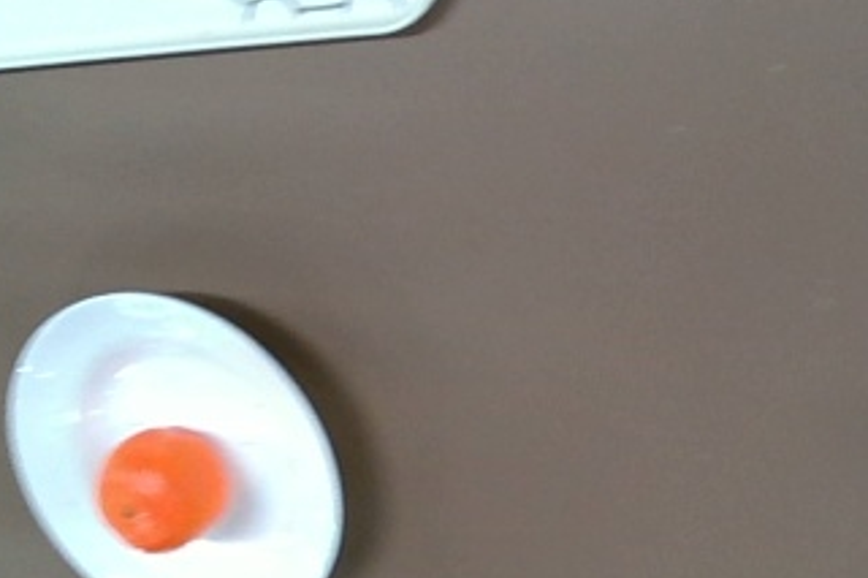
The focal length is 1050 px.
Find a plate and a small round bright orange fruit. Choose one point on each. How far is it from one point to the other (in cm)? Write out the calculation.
Plate: at (117, 367), depth ≈ 63.6 cm
Small round bright orange fruit: at (166, 476), depth ≈ 60.0 cm
Offset in the image plane ≈ 7.3 cm
Depth offset = 63.6 - 60.0 = 3.6 cm
Distance = √(offset in the image plane² + depth offset²) = √(7.3² + 3.6²) = 8.1 cm
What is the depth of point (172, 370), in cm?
63.0
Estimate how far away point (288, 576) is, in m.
0.628
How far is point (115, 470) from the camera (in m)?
0.606
